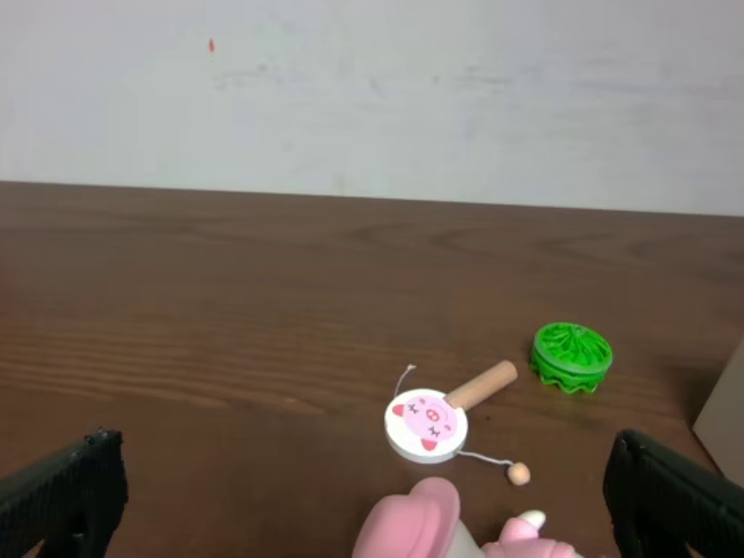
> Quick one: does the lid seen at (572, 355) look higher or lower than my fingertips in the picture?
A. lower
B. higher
B
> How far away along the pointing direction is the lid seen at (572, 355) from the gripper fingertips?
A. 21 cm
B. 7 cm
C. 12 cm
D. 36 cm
A
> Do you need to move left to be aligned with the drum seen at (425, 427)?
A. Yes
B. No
B
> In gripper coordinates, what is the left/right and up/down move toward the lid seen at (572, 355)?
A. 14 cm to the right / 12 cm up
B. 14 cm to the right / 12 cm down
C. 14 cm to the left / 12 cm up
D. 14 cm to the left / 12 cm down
B
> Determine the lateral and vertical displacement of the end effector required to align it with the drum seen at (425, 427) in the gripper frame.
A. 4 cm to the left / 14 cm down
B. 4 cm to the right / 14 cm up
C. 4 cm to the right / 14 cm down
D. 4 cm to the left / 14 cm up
C
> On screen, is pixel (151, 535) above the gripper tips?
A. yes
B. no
B
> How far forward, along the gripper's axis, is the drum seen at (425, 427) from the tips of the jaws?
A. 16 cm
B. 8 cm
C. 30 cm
A
